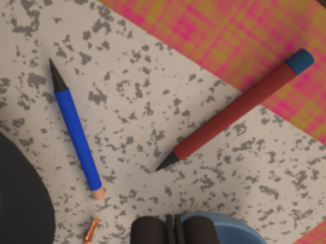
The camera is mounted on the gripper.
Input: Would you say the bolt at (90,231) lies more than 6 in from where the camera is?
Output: yes
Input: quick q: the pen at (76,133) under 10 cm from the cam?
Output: no
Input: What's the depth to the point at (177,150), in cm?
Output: Around 19.6 cm.
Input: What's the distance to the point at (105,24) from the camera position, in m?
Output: 0.161 m or so.
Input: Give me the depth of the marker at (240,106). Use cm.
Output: About 18.1 cm.
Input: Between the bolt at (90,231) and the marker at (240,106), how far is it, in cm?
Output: Around 17.3 cm, point to point.
